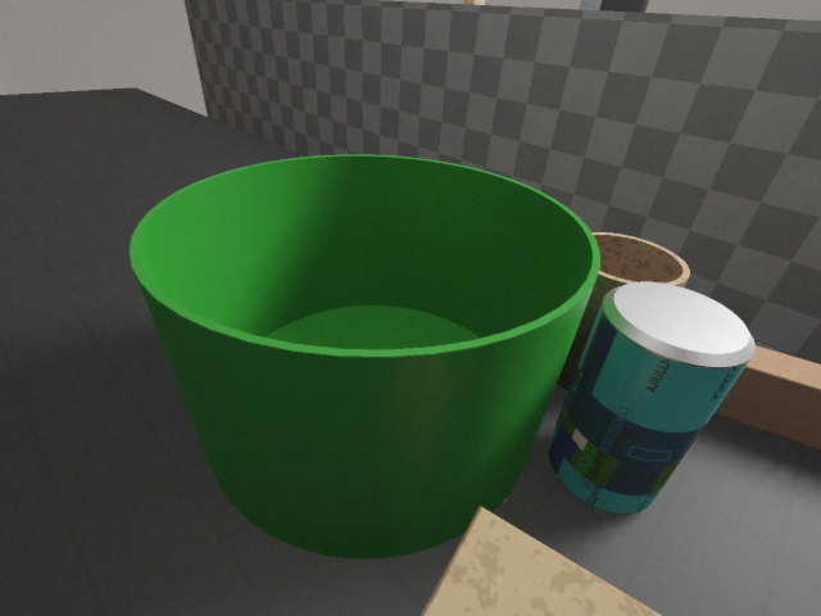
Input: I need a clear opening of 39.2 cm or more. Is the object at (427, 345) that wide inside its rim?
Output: no
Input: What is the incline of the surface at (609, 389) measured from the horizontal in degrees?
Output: 90 deg
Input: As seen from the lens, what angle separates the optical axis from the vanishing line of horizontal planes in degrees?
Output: 35 deg
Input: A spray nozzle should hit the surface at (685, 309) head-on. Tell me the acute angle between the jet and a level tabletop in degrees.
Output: 90 deg
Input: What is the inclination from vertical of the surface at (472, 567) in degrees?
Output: 90 deg
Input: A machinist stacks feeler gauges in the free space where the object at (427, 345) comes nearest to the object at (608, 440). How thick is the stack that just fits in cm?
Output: 0.8 cm
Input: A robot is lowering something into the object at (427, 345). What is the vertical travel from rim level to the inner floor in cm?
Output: 13.7 cm
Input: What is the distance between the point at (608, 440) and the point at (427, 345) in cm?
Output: 16.7 cm
